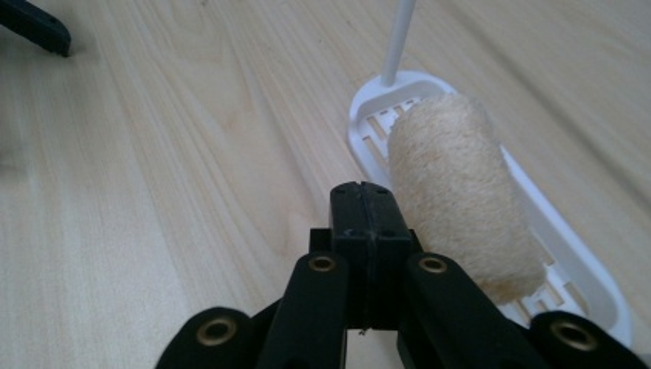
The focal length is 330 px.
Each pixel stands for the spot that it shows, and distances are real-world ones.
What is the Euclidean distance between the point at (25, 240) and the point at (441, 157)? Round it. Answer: 20 cm.
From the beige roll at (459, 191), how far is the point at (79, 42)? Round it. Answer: 26 cm.
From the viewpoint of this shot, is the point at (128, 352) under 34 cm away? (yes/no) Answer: Yes.
